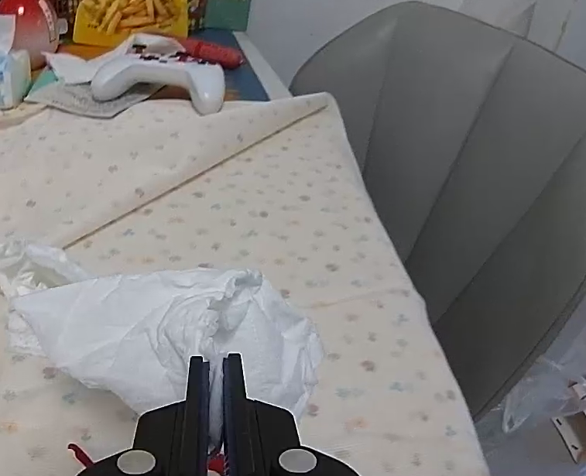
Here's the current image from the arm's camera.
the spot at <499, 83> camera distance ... 0.57 m
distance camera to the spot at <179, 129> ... 0.41 m
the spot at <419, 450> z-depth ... 0.24 m
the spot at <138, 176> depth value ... 0.36 m
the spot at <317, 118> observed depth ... 0.55 m
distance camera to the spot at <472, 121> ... 0.59 m
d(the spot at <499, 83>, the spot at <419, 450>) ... 0.50 m
